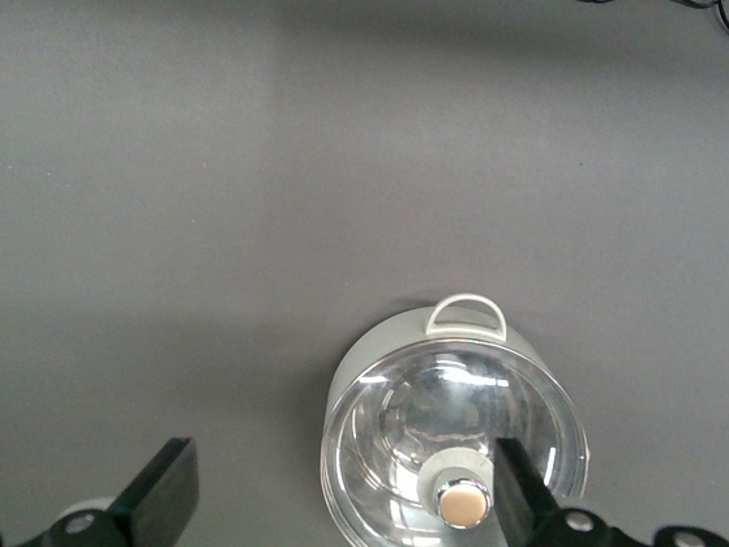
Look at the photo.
Is the grey pot near (x=455, y=456) less than 100 cm out from the lens? Answer yes or no. -> Yes
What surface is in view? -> A plain grey surface
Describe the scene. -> A light-coloured pot with a clear lid sits on a plain grey surface, and its lid has a knob with a tan top. Two dark gripper fingers reach in from the bottom edge, one of them overlapping the lid in view. A bit of black cable shows in the top right corner.
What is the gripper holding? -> Nothing that can be seen
